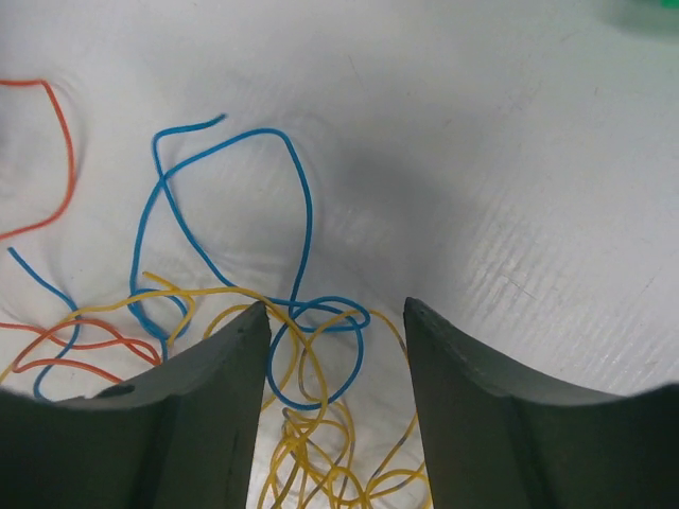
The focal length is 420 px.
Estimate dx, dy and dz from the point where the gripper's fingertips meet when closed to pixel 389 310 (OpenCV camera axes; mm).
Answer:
(20, 1, 8)

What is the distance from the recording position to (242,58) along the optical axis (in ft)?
0.494

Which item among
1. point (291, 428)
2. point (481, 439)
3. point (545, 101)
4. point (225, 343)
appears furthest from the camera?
point (291, 428)

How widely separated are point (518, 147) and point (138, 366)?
17.3cm

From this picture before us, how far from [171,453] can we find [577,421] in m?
0.057

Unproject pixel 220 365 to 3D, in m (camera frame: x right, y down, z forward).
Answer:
(-0.026, 0.023, 0.090)

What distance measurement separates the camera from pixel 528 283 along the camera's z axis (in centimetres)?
14.9

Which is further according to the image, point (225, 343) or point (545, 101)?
point (545, 101)

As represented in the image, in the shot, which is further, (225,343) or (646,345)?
(646,345)

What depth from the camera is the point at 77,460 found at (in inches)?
1.86

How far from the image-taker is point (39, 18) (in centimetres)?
15.9

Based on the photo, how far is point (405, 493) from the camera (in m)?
0.167

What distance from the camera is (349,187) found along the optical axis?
0.152 meters

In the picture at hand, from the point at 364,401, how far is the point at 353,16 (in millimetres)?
143

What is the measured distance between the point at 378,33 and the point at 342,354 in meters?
0.118

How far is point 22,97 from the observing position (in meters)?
0.165

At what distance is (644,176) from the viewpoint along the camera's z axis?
0.138m

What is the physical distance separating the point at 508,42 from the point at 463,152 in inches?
1.51

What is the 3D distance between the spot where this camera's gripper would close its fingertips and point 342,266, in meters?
0.017

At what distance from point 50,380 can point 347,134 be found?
16.8cm

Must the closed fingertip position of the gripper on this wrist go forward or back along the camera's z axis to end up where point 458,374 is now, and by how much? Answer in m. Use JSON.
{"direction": "back", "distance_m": 0.065}

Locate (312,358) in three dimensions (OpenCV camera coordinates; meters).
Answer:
(-0.011, 0.039, 0.164)

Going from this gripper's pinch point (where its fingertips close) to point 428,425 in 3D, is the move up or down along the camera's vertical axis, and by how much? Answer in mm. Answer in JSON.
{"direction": "down", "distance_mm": 29}

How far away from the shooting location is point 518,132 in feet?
0.464

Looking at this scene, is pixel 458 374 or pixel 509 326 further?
pixel 509 326

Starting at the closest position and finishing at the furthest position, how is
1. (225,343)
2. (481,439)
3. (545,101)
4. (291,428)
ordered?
(481,439) < (225,343) < (545,101) < (291,428)

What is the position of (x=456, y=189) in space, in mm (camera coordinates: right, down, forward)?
(41, -25, 147)
